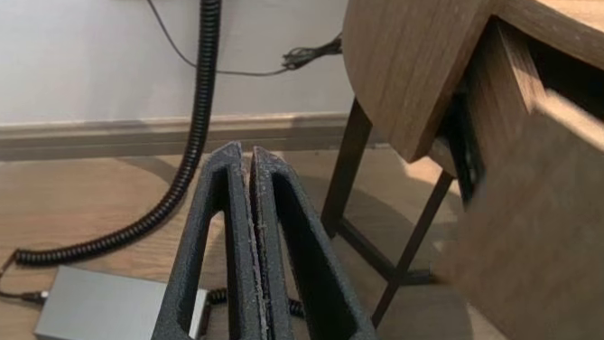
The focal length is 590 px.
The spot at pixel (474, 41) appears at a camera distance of 35.0cm.
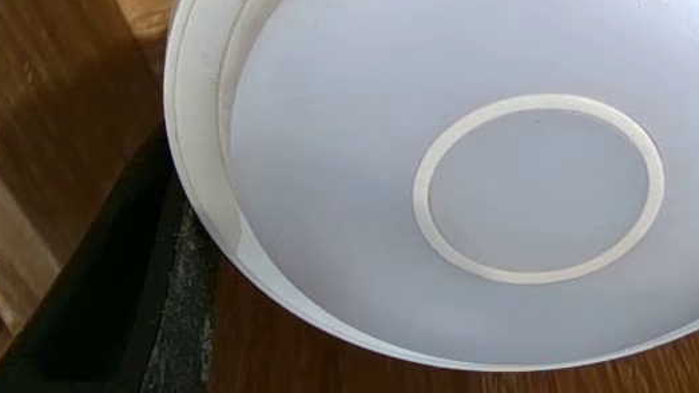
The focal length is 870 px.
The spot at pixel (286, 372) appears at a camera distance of 15.9cm.
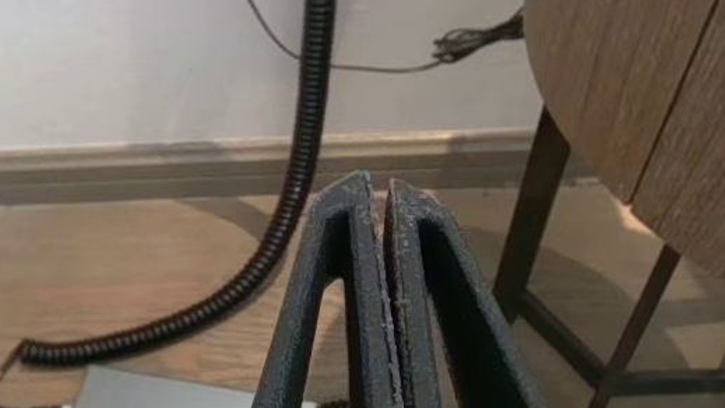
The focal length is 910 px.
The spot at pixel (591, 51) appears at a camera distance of 40.3cm.
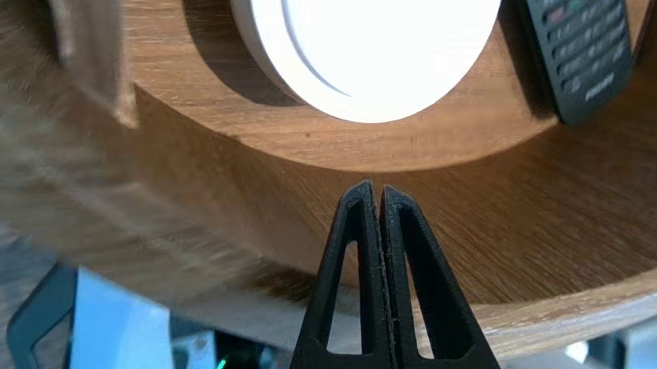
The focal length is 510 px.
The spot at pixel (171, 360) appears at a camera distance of 50.6cm.
